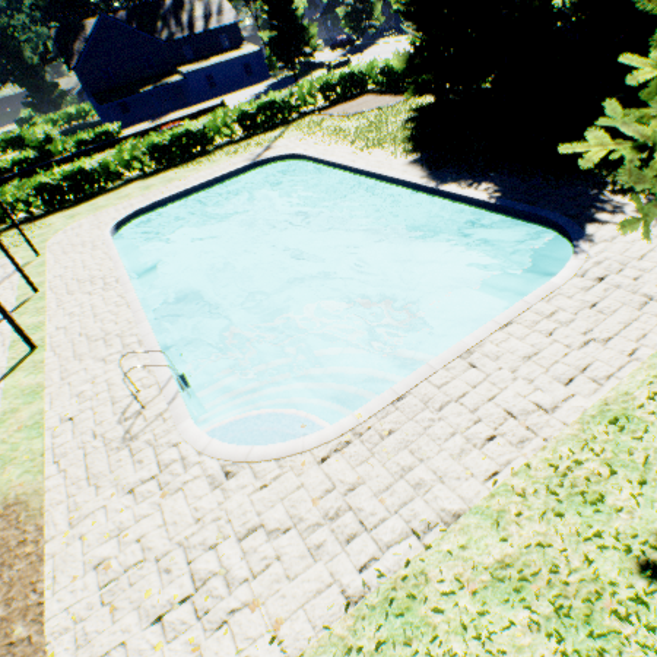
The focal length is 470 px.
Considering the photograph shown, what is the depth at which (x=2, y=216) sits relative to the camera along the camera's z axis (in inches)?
1109

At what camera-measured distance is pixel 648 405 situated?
251 inches

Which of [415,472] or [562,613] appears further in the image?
[415,472]

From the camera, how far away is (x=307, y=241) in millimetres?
21558

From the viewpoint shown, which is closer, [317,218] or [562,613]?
[562,613]

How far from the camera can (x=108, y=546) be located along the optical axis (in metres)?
7.66

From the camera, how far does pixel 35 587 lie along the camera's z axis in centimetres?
751

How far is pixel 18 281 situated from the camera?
19697 millimetres

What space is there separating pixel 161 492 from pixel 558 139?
53.5 feet

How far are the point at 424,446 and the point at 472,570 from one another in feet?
6.41

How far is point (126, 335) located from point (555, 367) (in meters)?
10.8

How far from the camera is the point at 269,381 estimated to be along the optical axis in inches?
464

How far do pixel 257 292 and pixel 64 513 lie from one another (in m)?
11.1

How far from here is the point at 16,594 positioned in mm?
7526

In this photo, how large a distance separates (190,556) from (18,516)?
3819mm

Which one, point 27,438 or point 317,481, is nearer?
point 317,481

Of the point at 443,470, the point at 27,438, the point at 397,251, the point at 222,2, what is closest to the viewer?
the point at 443,470

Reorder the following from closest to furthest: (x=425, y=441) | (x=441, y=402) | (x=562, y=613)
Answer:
(x=562, y=613) → (x=425, y=441) → (x=441, y=402)

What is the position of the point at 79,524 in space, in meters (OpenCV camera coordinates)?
(-3.94, 3.13, 8.22)

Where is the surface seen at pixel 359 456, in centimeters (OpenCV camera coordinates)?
(53, 199, 741)

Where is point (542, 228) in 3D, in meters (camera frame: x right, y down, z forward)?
(5.79, -2.71, 11.90)

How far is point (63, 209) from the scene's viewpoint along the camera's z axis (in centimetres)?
2837

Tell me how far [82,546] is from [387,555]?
485 centimetres
